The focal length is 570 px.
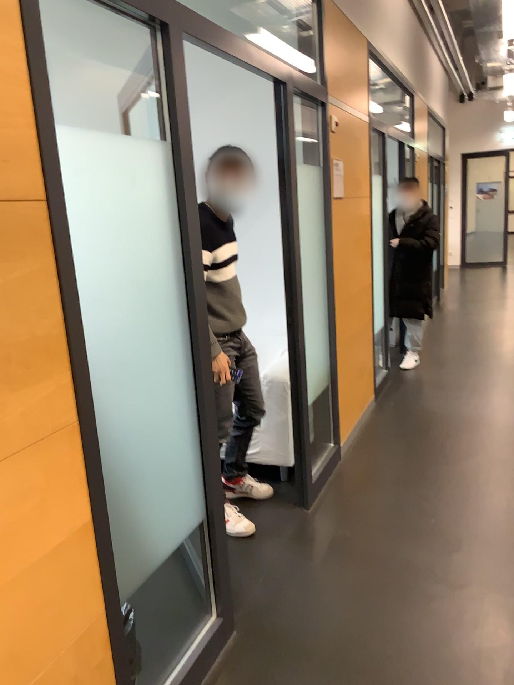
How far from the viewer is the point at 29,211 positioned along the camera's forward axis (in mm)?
1174

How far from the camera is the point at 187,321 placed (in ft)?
6.01

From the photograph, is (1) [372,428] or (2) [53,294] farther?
(1) [372,428]

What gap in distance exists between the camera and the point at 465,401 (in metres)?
4.29

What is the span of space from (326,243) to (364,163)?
110 centimetres

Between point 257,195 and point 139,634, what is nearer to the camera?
point 139,634

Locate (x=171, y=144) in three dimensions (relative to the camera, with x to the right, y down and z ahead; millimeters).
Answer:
(-253, -569, 1701)

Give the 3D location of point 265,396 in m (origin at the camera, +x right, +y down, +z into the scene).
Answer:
(0.05, 0.35, 3.29)

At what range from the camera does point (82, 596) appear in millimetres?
1367

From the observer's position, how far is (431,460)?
338cm

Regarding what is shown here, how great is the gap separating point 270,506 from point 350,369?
1.22 meters

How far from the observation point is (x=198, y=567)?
247 cm

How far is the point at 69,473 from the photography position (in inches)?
51.6

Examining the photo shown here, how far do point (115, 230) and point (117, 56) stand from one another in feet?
10.3

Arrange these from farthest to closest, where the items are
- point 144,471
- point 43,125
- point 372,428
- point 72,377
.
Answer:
point 372,428, point 144,471, point 72,377, point 43,125

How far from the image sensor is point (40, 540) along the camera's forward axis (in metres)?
1.23

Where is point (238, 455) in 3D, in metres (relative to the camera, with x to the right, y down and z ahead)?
(-0.09, 0.64, 3.05)

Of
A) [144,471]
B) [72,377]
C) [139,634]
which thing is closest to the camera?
[72,377]

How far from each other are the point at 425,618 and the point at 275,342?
2.15 metres

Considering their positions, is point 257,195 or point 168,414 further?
point 257,195

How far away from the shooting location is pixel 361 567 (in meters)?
2.42

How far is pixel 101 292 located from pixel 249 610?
145 centimetres

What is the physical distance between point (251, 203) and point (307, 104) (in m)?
0.89
